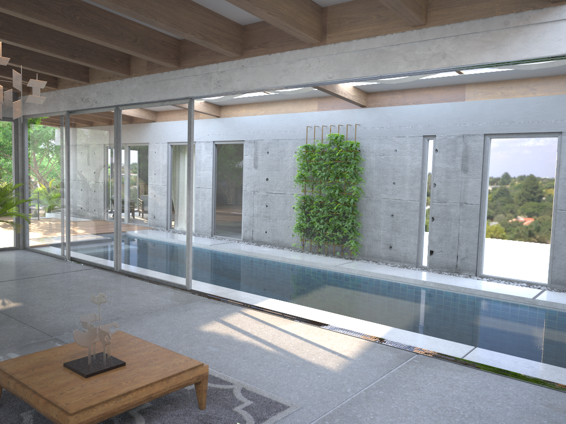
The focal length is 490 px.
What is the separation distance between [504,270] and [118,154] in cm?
676

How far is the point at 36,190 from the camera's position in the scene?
32.0ft

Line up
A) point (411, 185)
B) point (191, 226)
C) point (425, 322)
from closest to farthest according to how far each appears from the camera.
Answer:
point (425, 322), point (191, 226), point (411, 185)

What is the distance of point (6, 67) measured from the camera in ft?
26.9

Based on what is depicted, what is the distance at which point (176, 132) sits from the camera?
23.3 ft

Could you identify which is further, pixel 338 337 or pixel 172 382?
pixel 338 337

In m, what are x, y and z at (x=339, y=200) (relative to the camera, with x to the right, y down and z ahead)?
(1.15, -0.24, 9.91)

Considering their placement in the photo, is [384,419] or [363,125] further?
[363,125]

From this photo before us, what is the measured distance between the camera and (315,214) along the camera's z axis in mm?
10422

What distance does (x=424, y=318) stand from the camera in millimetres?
6209

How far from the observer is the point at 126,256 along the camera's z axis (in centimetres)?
802

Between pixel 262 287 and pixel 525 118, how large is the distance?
16.6 feet

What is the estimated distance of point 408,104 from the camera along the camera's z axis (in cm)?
933

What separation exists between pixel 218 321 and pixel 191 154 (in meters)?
2.49

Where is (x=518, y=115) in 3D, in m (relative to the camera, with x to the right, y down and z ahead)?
(3.86, -1.59, 8.03)

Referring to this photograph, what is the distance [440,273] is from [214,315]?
4671mm

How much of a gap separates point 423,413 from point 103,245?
6434 mm

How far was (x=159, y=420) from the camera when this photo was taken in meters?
3.36

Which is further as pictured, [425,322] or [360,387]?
[425,322]

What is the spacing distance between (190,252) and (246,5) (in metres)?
3.73

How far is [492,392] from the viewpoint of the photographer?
3.98 metres

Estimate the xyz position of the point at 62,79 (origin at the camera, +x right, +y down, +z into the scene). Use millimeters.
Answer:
(-3930, -2362, 8746)

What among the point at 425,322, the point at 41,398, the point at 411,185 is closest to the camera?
the point at 41,398
